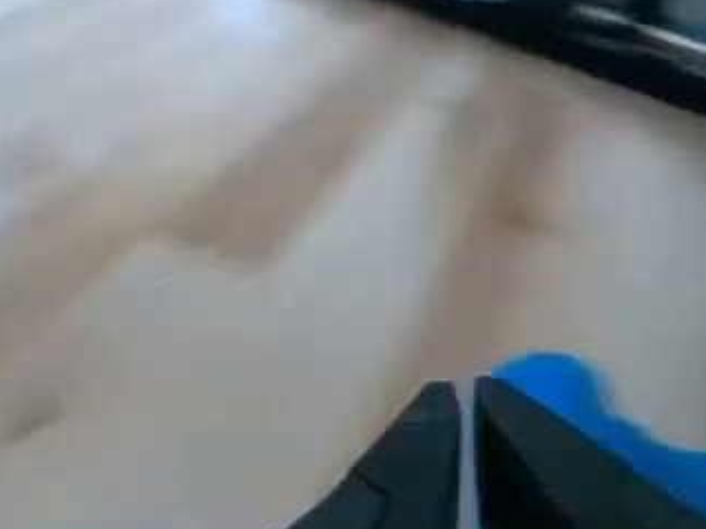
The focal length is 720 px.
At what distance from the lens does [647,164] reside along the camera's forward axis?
40.8 cm

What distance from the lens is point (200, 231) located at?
0.901 ft

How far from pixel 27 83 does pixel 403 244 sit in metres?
0.188

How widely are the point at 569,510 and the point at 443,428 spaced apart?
0.023m

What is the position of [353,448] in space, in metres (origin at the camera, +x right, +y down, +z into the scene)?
(0.000, 0.054, 0.209)

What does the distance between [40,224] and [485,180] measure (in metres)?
0.201

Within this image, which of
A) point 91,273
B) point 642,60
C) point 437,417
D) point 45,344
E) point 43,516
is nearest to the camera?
point 437,417

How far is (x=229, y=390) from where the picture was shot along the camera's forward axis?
217 millimetres

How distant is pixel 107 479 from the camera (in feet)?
0.611

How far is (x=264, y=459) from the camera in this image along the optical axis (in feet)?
0.657

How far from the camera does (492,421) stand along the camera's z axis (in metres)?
0.088

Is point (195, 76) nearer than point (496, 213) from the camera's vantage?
No

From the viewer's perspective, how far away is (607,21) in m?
0.495

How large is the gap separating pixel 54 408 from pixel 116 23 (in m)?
0.273

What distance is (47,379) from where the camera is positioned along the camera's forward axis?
20.7cm

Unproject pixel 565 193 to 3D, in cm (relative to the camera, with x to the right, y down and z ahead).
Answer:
(10.8, -3.6, 36.0)

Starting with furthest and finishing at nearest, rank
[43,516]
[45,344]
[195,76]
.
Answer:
[195,76] → [45,344] → [43,516]

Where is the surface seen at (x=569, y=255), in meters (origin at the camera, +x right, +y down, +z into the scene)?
(0.097, -0.004, 0.315)

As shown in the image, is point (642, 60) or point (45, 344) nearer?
point (45, 344)

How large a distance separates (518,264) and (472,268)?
24 millimetres

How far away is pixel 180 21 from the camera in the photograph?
425 mm

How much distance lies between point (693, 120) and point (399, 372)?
1.156 ft
